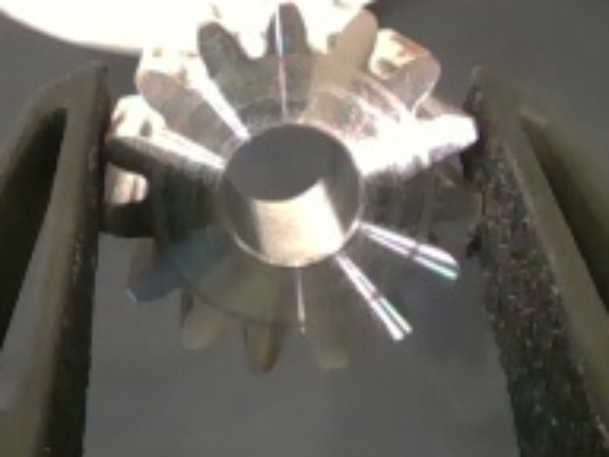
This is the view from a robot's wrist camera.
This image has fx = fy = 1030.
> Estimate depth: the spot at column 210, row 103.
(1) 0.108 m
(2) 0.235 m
(1)
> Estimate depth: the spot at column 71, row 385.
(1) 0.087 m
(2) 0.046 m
(1)
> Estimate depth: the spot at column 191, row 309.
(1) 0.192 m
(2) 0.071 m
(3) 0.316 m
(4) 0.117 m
(4)
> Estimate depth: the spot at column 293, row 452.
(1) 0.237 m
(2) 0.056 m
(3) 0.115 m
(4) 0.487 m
(1)
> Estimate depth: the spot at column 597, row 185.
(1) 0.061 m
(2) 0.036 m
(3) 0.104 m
(3)
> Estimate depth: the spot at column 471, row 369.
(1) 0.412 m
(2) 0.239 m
(2)
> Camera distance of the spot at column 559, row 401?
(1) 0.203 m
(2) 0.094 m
(2)
